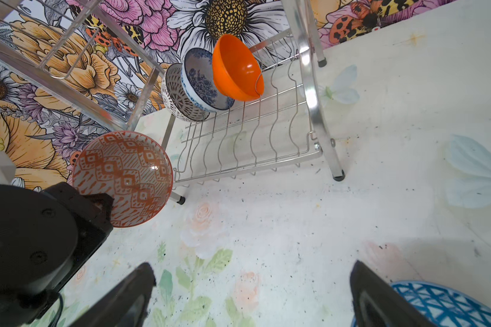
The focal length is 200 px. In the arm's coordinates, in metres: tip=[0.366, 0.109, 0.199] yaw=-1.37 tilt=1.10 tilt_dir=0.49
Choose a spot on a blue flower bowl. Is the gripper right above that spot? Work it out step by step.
Blue flower bowl: at (198, 63)
Going straight down, the gripper lands at: (327, 284)
Gap right in the picture ≈ -0.151 m
Gap up in the picture ≈ 0.352 m
Picture right, in the arm's axes = (cos(yaw), sin(yaw)) = (cos(-1.37), sin(-1.37)) = (0.199, -0.980)
Picture up, in the arm's axes = (-sin(yaw), cos(yaw)) = (0.980, 0.199)
Move = gap right · picture right + gap up · picture up = -0.151 · (0.199, -0.980) + 0.352 · (0.980, 0.199) = (0.315, 0.218) m
New position = tip + move = (0.366, 0.109) + (0.315, 0.218) = (0.681, 0.327) m
Length of the move = √(0.315² + 0.218²) = 0.383 m
Lined up (within 0.02 m)? 0.383 ≥ 0.02, so no
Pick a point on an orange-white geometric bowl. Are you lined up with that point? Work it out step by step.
Orange-white geometric bowl: at (122, 167)
Going straight down, the gripper lands at: (327, 284)
Gap right in the picture ≈ -0.222 m
Gap up in the picture ≈ 0.135 m
Picture right, in the arm's axes = (cos(yaw), sin(yaw)) = (cos(-1.37), sin(-1.37)) = (0.199, -0.980)
Picture up, in the arm's axes = (-sin(yaw), cos(yaw)) = (0.980, 0.199)
Move = gap right · picture right + gap up · picture up = -0.222 · (0.199, -0.980) + 0.135 · (0.980, 0.199) = (0.088, 0.244) m
New position = tip + move = (0.366, 0.109) + (0.088, 0.244) = (0.454, 0.353) m
Length of the move = √(0.088² + 0.244²) = 0.259 m
Lined up (within 0.02 m)? 0.259 ≥ 0.02, so no
